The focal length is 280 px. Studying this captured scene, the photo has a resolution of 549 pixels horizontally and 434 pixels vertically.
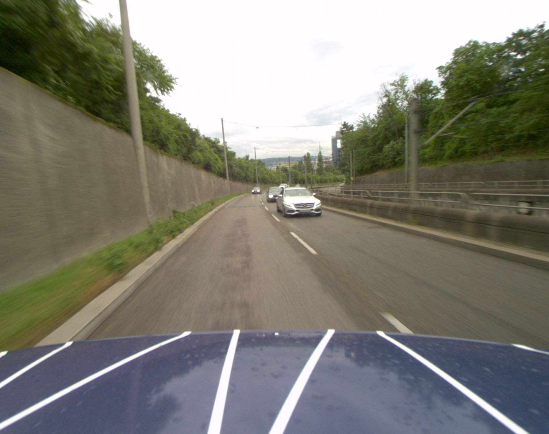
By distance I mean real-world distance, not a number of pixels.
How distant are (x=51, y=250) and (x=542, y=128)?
34.8 metres

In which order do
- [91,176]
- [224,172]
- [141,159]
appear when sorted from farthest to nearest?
[224,172] > [141,159] > [91,176]

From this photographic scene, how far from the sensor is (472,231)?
7255 millimetres

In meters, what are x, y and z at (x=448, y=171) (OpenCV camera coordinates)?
(19.31, -5.38, 34.39)

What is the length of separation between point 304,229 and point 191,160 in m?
17.9

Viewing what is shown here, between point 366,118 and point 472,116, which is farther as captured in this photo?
point 366,118

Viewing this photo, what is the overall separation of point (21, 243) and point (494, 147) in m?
37.3

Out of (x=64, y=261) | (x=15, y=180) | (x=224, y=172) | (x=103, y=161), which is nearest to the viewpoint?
(x=15, y=180)

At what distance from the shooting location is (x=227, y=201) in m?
28.2

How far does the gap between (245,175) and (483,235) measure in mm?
58153

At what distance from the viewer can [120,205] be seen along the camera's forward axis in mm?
7145

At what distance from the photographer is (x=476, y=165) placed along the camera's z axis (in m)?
30.3

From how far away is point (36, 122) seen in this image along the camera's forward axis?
13.9ft

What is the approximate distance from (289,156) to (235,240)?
3332cm

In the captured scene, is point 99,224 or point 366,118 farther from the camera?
point 366,118

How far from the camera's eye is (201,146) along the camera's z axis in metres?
29.6

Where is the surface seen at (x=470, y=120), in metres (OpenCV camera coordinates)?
(20.30, -10.33, 31.76)

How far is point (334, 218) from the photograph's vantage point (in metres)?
13.5

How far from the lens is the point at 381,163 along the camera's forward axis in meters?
59.7

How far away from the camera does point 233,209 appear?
20.5m

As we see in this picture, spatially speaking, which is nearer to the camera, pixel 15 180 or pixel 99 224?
pixel 15 180

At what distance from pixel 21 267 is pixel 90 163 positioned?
2970 mm

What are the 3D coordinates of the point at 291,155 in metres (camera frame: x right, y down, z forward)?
(2.09, -8.92, 40.44)
